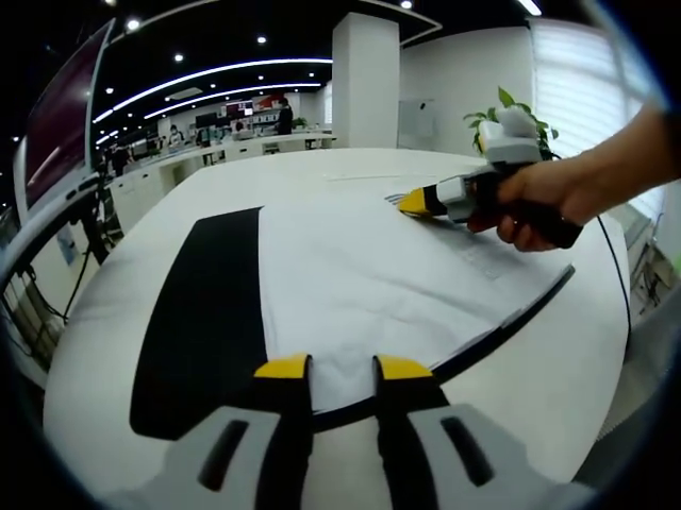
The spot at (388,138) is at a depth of 2727 mm.
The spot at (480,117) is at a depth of 687 mm.
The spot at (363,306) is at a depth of 154 mm.
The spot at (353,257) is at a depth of 205 mm.
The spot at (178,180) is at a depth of 2175 mm.
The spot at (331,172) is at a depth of 532 mm.
